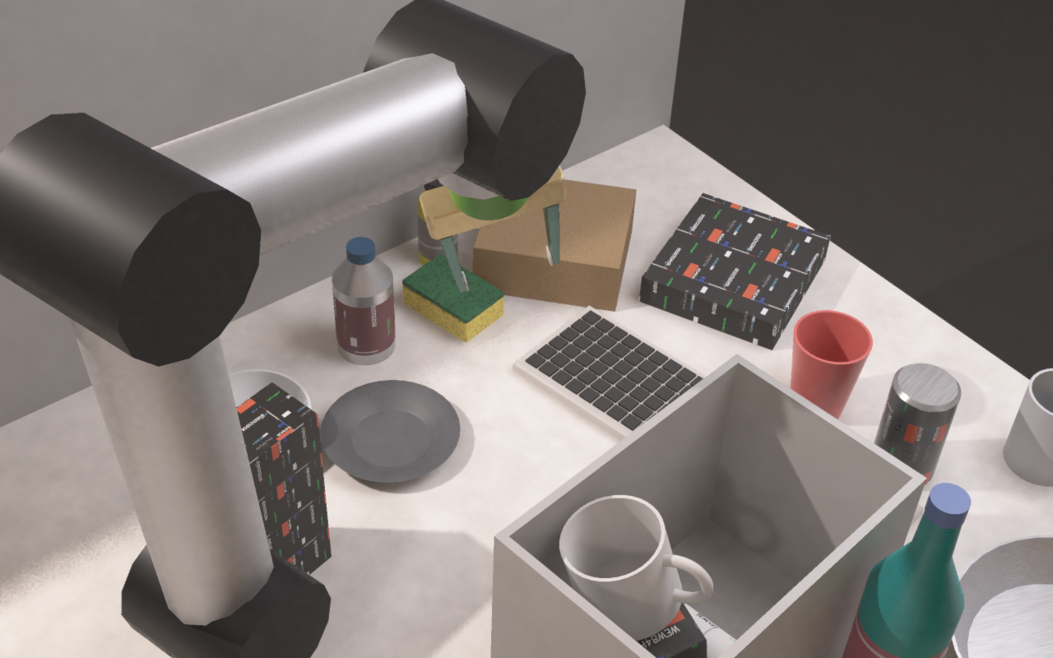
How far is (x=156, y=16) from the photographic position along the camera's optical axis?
4.275ft

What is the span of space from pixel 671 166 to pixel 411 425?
0.56 meters

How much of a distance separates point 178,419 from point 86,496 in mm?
581

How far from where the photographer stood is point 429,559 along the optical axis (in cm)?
135.7

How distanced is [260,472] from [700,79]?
2.17m

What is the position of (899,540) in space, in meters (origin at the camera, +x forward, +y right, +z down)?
(1.202, 0.317, 0.180)

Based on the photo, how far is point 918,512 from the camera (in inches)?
55.26

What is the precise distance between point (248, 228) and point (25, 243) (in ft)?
0.40

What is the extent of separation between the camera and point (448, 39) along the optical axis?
956 mm

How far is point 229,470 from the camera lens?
93.7 cm

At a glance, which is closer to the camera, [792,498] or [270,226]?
[270,226]

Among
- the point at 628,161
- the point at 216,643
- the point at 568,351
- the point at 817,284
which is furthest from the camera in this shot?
the point at 628,161

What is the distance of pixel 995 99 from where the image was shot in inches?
123.71

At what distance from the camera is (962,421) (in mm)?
1515

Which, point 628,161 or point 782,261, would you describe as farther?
point 628,161

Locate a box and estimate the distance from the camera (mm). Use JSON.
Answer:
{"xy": [735, 270], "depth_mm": 1623}

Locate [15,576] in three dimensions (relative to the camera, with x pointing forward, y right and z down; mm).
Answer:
(1326, -479, 232)

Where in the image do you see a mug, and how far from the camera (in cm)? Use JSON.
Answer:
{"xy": [621, 549], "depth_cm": 120.4}

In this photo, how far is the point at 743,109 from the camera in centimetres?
308.0
